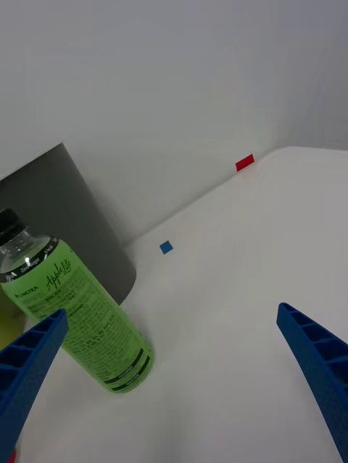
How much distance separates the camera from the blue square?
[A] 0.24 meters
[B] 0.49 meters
[B]
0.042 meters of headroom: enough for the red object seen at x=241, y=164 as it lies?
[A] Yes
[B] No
[A]
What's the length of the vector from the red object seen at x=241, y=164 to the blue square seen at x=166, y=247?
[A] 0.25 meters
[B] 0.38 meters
[A]
